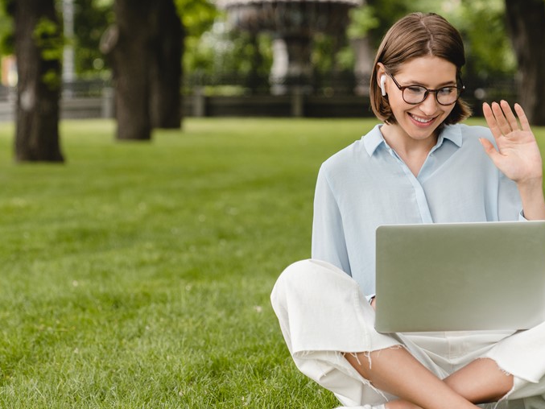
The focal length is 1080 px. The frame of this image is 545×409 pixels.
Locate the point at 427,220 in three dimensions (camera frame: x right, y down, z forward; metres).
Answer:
(0.56, 0.06, 3.90)

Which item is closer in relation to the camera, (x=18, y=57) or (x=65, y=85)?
(x=18, y=57)

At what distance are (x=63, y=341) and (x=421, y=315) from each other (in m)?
2.72

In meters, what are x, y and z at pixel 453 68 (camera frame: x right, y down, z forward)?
(0.63, -0.48, 3.79)

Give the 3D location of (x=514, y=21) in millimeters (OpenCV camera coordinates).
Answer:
(6353, -4800, 28449)

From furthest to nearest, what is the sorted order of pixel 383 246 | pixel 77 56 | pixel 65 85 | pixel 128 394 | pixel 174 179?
pixel 77 56, pixel 65 85, pixel 174 179, pixel 128 394, pixel 383 246

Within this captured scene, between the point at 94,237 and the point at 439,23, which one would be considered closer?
the point at 439,23

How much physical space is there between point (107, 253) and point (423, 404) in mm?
5580

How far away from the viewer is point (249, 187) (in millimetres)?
14547

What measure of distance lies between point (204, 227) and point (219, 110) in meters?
29.0

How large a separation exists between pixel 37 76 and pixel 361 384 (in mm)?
15463

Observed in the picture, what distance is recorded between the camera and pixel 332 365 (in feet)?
12.4

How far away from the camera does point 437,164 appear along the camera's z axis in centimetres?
397

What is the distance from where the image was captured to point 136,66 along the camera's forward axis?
24.8 metres

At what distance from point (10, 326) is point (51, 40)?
12630mm

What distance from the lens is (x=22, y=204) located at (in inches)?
476

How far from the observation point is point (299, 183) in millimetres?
14858

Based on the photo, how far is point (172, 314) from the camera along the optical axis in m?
6.47

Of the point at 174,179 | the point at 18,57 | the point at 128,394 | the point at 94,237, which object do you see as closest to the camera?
the point at 128,394

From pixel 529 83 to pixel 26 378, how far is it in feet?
83.4

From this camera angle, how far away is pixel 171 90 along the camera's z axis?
30.3 metres

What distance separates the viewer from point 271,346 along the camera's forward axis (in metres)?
5.57

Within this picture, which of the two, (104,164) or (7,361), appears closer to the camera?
(7,361)
